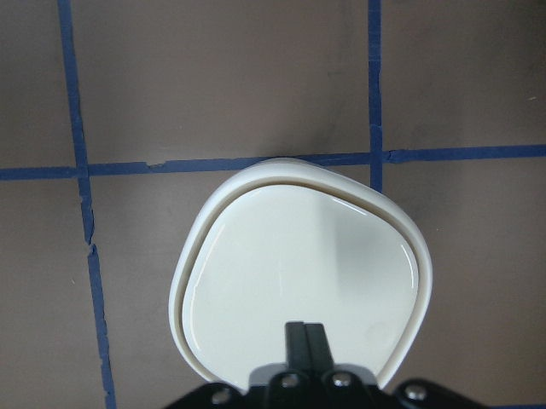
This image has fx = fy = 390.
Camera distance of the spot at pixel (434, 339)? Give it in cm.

35.4 cm

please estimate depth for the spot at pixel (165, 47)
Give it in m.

0.310 m

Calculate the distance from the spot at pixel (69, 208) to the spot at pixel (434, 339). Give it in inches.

13.4 in

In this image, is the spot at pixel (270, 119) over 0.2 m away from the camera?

yes

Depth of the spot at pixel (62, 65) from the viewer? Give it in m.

0.311 m

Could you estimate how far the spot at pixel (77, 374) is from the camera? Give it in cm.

36.5 cm

